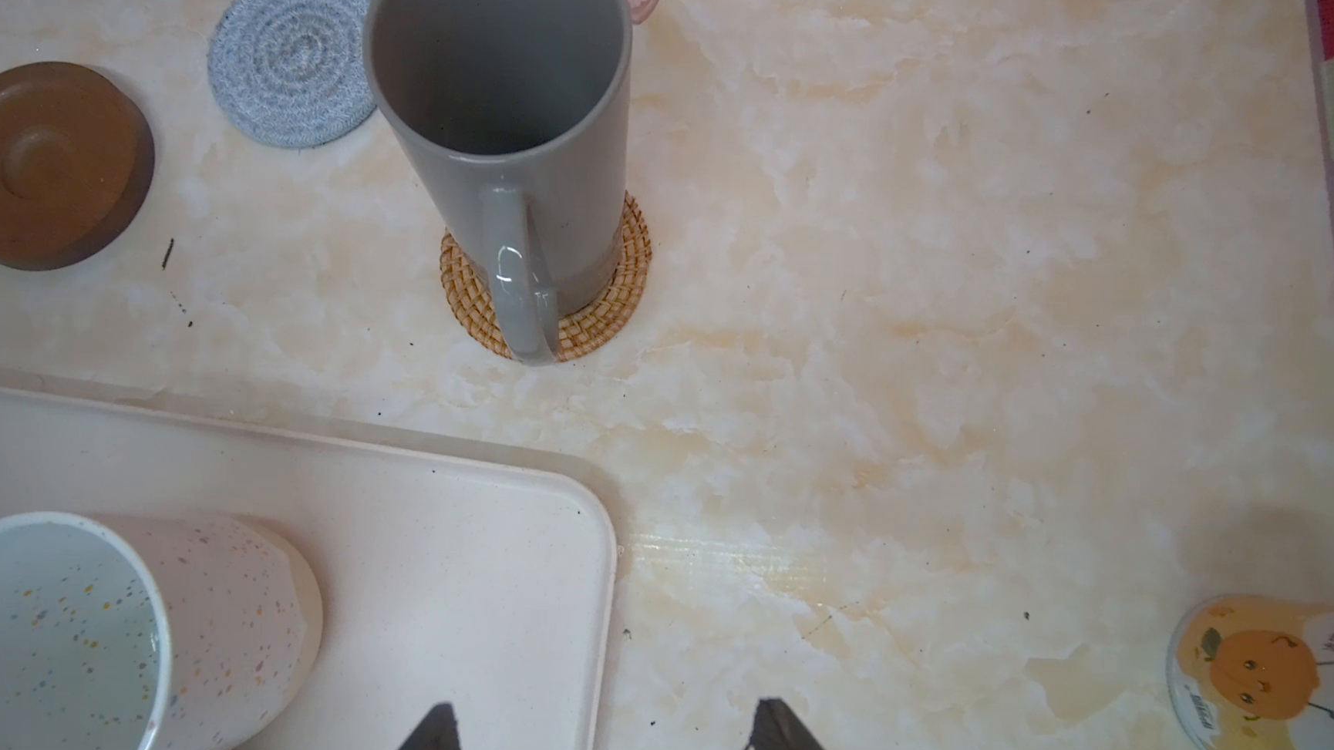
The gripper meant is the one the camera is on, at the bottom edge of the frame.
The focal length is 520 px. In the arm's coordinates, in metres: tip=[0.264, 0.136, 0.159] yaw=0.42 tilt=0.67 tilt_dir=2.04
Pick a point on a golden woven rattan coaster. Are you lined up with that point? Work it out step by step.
Golden woven rattan coaster: at (595, 323)
Spot straight below the gripper: (609, 621)
Offset right in the picture ≈ -0.006 m
Offset up in the picture ≈ 0.133 m
Picture right, in the arm's axes = (cos(yaw), sin(yaw)) = (cos(0.42), sin(0.42)) = (0.913, 0.408)
Picture up, in the arm's axes = (-sin(yaw), cos(yaw)) = (-0.408, 0.913)
Move = offset right × picture right + offset up × picture up = -0.006 × (0.913, 0.408) + 0.133 × (-0.408, 0.913) = (-0.060, 0.119) m
New position = tip + move = (0.264, 0.136) + (-0.060, 0.119) = (0.204, 0.255) m
Distance to move = √((-0.060)² + 0.119²) = 0.133 m
Lined up (within 0.02 m)? 0.133 ≥ 0.02, so no
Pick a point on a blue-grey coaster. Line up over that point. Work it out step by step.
Blue-grey coaster: at (287, 75)
Spot straight below the gripper: (609, 621)
Offset right in the picture ≈ -0.177 m
Offset up in the picture ≈ 0.268 m
Picture right, in the arm's axes = (cos(yaw), sin(yaw)) = (cos(0.42), sin(0.42)) = (0.913, 0.408)
Picture up, in the arm's axes = (-sin(yaw), cos(yaw)) = (-0.408, 0.913)
Move = offset right × picture right + offset up × picture up = -0.177 × (0.913, 0.408) + 0.268 × (-0.408, 0.913) = (-0.271, 0.172) m
New position = tip + move = (0.264, 0.136) + (-0.271, 0.172) = (-0.007, 0.308) m
Distance to move = √((-0.271)² + 0.172²) = 0.321 m
Lined up already (within 0.02 m)? 0.321 ≥ 0.02, so no
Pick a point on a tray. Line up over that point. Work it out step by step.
Tray: at (462, 557)
Spot straight below the gripper: (609, 621)
Offset right in the picture ≈ -0.070 m
Offset up in the picture ≈ 0.026 m
Picture right, in the arm's axes = (cos(yaw), sin(yaw)) = (cos(0.42), sin(0.42)) = (0.913, 0.408)
Picture up, in the arm's axes = (-sin(yaw), cos(yaw)) = (-0.408, 0.913)
Move = offset right × picture right + offset up × picture up = -0.070 × (0.913, 0.408) + 0.026 × (-0.408, 0.913) = (-0.075, -0.005) m
New position = tip + move = (0.264, 0.136) + (-0.075, -0.005) = (0.189, 0.131) m
Distance to move = √((-0.075)² + (-0.005)²) = 0.075 m
Lined up already (within 0.02 m)? 0.075 ≥ 0.02, so no
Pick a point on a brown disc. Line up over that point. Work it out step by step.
Brown disc: at (45, 149)
Spot straight below the gripper: (609, 621)
Offset right in the picture ≈ -0.303 m
Offset up in the picture ≈ 0.227 m
Picture right, in the arm's axes = (cos(yaw), sin(yaw)) = (cos(0.42), sin(0.42)) = (0.913, 0.408)
Picture up, in the arm's axes = (-sin(yaw), cos(yaw)) = (-0.408, 0.913)
Move = offset right × picture right + offset up × picture up = -0.303 × (0.913, 0.408) + 0.227 × (-0.408, 0.913) = (-0.369, 0.084) m
New position = tip + move = (0.264, 0.136) + (-0.369, 0.084) = (-0.105, 0.220) m
Distance to move = √((-0.369)² + 0.084²) = 0.378 m
Lined up already (within 0.02 m)? 0.378 ≥ 0.02, so no
